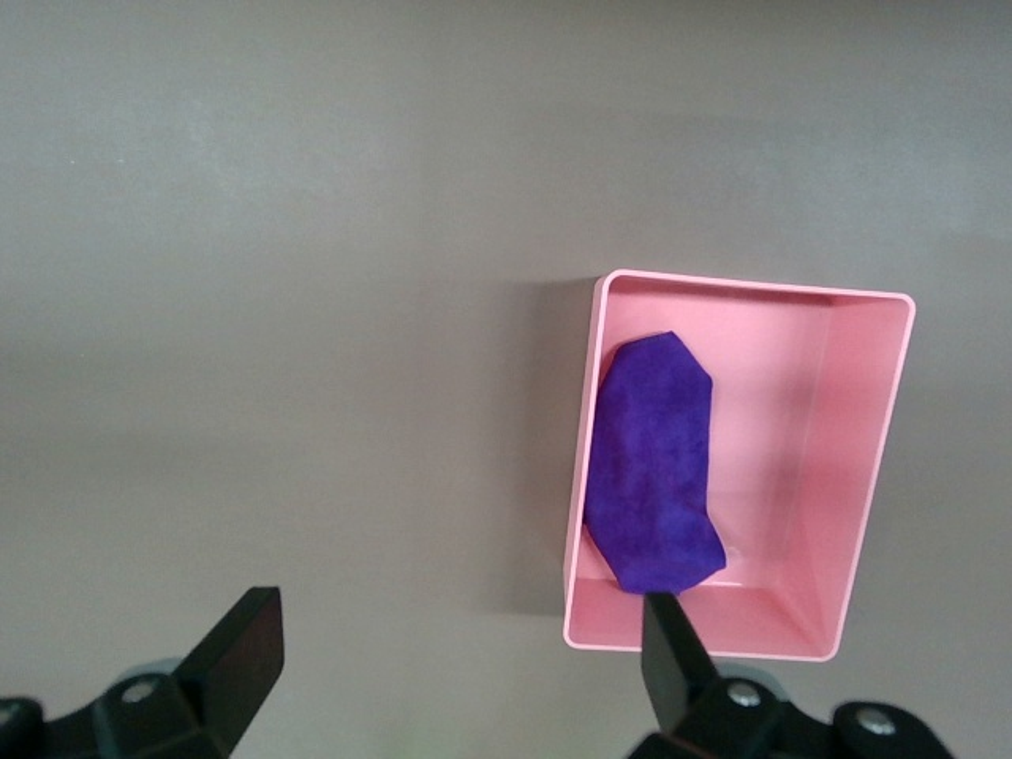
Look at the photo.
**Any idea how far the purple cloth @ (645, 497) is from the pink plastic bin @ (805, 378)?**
It comes to 19 centimeters.

